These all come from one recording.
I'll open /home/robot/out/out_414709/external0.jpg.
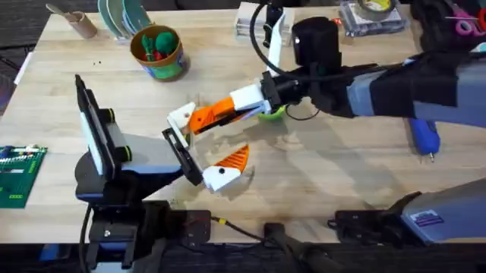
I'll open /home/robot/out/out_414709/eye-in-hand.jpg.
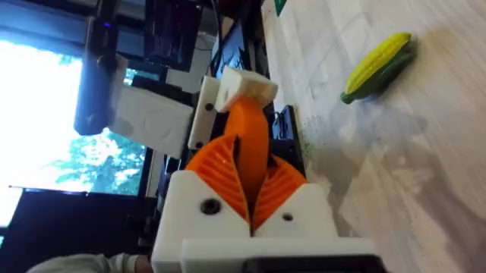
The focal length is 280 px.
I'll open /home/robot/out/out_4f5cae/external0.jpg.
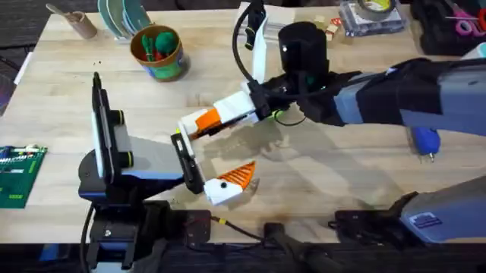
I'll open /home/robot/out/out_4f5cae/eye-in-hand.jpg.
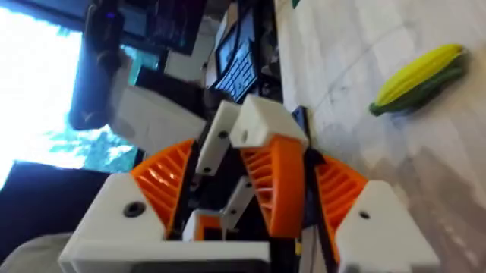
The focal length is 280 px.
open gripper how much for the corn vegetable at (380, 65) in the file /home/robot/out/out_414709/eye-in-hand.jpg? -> Approximately 4 cm
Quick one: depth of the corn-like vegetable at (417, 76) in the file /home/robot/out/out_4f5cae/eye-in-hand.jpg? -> Approximately 25 cm
